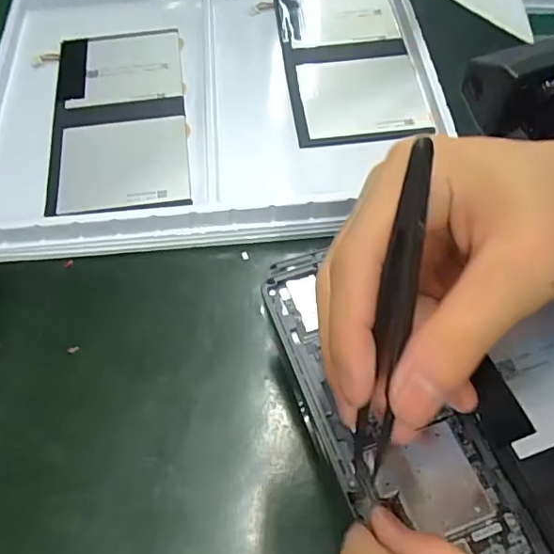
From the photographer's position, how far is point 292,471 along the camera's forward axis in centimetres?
26.9

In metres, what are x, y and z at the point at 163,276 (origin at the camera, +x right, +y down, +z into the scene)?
(-0.072, -0.001, 0.328)

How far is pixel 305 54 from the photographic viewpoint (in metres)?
0.39

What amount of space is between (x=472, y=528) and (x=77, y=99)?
0.35 m

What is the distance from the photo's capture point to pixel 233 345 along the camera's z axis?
306mm

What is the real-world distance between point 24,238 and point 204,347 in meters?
0.13

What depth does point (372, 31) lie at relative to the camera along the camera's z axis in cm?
39.7

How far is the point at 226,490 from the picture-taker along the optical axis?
0.27 meters

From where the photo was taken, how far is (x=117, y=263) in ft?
1.09

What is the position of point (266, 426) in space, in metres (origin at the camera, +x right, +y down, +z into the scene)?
(-0.006, 0.080, 0.282)

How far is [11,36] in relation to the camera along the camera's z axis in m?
0.40

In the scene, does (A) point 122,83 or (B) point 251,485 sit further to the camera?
(A) point 122,83

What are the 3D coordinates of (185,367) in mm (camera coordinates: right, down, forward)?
(-52, 52, 300)

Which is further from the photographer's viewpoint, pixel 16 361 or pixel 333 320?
pixel 16 361

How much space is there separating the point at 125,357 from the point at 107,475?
0.06 meters

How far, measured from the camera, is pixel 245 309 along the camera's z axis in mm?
317

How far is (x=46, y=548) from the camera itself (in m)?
0.26

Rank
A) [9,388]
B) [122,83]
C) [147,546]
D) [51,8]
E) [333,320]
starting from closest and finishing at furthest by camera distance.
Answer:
1. [333,320]
2. [147,546]
3. [9,388]
4. [122,83]
5. [51,8]

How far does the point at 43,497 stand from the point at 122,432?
4.9cm

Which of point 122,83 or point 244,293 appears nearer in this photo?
point 244,293

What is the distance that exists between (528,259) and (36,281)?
282 millimetres

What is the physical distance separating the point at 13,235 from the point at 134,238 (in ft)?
0.24

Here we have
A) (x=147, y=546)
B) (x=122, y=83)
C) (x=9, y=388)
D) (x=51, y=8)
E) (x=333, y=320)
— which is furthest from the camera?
(x=51, y=8)
